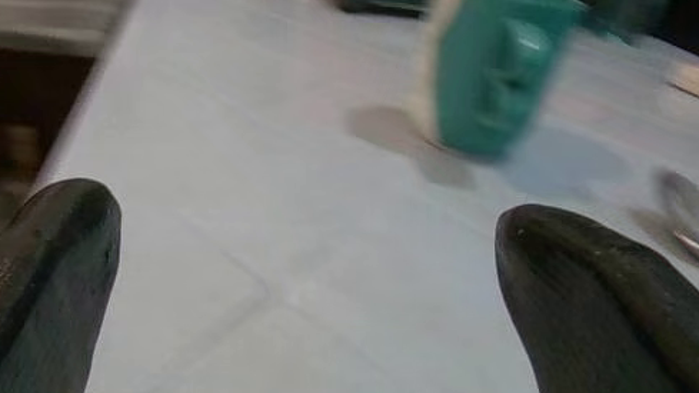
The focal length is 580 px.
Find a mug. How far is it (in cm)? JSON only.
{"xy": [493, 59], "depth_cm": 30.7}
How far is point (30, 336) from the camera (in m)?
0.06
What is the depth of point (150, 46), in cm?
46.4
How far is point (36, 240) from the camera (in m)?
0.07
